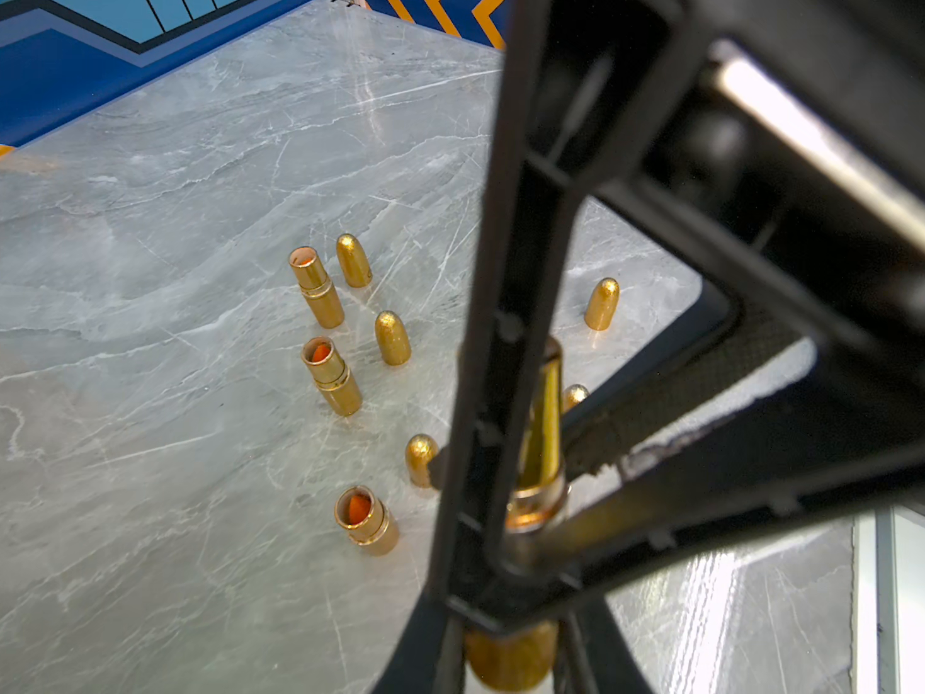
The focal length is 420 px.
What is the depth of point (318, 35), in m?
0.54
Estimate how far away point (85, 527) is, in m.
0.22
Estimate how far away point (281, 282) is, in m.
0.31
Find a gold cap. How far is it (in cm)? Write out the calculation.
Location: (351, 254)
Edge pixels: (342, 234), (363, 286)
Size in pixels = sqrt((363 - 342)^2 + (286 - 234)^2) = 56 px
Real size ≈ 3.9 cm
Distance = focal length * real size / size in pixels = 420 * 3.9 / 56 = 29.2 cm
